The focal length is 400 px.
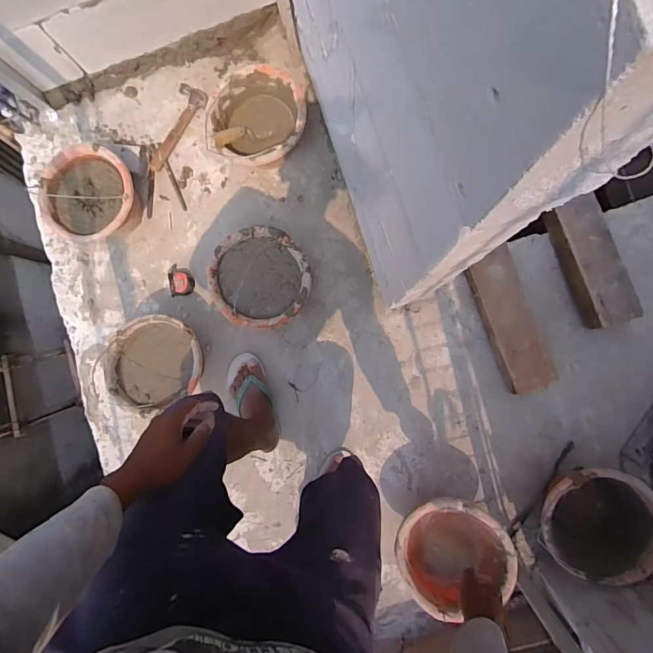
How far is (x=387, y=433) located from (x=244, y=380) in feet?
1.405

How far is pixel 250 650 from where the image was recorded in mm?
365

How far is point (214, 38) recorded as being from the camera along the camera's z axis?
1.197m

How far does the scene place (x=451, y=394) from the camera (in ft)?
3.703

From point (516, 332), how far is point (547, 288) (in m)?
0.165

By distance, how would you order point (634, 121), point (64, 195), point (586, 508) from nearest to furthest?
point (634, 121) → point (586, 508) → point (64, 195)

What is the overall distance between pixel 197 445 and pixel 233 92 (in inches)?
37.12

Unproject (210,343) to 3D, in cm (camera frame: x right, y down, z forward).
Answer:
(-34.2, 4.9, 118.7)

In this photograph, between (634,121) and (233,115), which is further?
(233,115)

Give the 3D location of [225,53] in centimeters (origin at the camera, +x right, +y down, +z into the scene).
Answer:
(-30.4, -82.4, 122.0)

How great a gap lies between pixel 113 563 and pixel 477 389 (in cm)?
92.8

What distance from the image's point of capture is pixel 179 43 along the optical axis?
1.190m

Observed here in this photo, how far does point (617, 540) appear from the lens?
0.949 meters

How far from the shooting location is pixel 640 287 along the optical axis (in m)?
1.091

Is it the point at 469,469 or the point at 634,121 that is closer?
the point at 634,121

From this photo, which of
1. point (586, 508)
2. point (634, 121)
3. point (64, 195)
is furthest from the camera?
point (64, 195)

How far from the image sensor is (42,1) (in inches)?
37.95

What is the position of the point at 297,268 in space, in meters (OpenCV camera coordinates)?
(-0.073, -0.148, 1.034)

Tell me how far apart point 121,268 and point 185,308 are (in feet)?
0.775

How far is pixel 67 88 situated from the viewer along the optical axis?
121.6cm

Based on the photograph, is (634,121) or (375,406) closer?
(634,121)

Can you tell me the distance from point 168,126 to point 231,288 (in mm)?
572

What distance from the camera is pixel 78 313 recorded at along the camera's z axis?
122.3 cm
